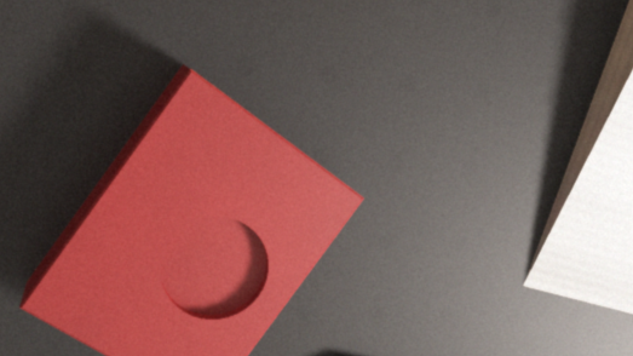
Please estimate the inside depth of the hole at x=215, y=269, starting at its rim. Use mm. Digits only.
3
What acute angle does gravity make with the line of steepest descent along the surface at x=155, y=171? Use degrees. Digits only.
90
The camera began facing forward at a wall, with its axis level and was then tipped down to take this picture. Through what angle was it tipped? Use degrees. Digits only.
72
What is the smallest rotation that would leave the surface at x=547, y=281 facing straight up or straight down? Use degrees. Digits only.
11
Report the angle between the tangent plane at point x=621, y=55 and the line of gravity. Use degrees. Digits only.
0
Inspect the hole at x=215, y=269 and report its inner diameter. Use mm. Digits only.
24
